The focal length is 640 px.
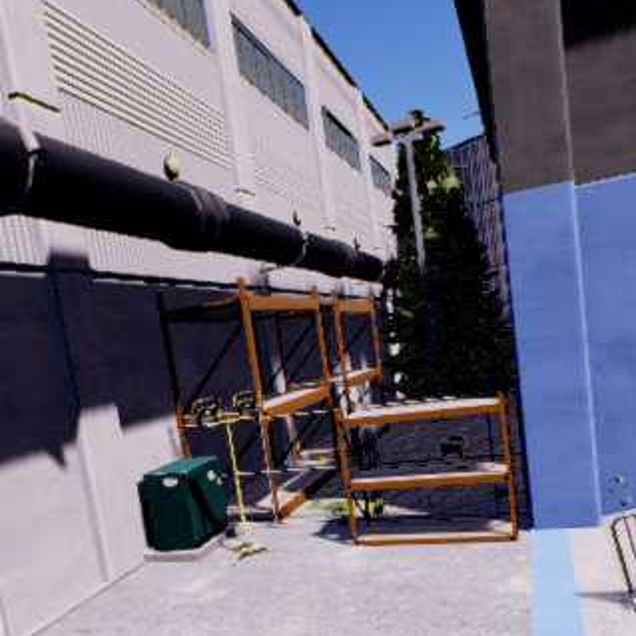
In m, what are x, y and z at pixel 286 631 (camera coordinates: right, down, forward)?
(-0.39, 3.79, 7.16)

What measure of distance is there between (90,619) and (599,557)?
704 centimetres

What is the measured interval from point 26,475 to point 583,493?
8.19 m

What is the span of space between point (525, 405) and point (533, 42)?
16.4ft

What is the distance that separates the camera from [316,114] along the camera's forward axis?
25.5m

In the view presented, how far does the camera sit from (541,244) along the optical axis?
9.69 meters

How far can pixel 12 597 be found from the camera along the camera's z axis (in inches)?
312

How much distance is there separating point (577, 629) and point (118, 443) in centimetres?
748

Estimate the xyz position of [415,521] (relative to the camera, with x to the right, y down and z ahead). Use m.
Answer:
(1.69, 3.56, 10.71)

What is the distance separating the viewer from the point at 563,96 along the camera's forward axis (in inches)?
380

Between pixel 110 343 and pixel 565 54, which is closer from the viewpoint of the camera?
pixel 565 54

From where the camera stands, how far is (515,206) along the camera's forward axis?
981 cm

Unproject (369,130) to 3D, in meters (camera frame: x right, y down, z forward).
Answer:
(2.59, -9.37, 36.10)

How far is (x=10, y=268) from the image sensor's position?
9.01 metres

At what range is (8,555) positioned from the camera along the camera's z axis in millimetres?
8041

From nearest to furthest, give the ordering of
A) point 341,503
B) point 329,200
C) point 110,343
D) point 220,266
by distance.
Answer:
point 110,343 < point 341,503 < point 220,266 < point 329,200

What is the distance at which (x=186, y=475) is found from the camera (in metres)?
10.5

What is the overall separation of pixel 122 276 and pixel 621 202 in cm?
801

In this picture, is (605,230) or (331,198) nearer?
(605,230)

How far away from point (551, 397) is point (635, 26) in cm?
514

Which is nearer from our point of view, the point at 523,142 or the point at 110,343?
the point at 523,142

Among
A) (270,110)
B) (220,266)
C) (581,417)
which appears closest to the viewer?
(581,417)

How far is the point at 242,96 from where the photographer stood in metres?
19.2
